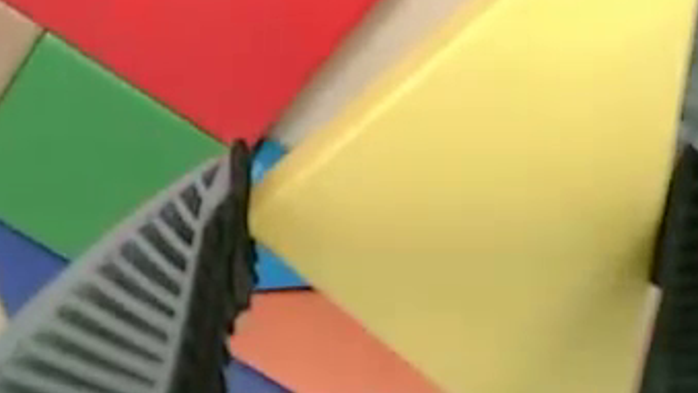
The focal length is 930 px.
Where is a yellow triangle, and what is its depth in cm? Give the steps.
Position in the image: (474, 208)
Edges: (349, 106), (672, 160)
Span in the image = sqrt((672 - 349)^2 + (160 - 106)^2) = 327 px
Physical span ≈ 3.7 cm
Distance = focal length * physical span / span in the image = 930 * 3.7 / 327 = 10.5 cm
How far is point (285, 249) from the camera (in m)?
0.111
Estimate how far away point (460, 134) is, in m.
0.104
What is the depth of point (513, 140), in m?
0.104
